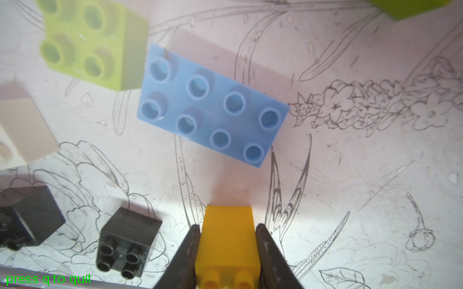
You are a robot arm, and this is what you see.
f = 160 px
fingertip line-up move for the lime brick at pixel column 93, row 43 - left: 2.1 in, up: 3.6 in
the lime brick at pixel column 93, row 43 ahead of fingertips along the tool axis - 0.4 in
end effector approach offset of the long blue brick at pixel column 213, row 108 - 0.3 in
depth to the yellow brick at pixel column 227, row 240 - 3.4 in
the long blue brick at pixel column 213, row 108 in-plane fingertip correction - left: 0.3 in, up: 2.7 in
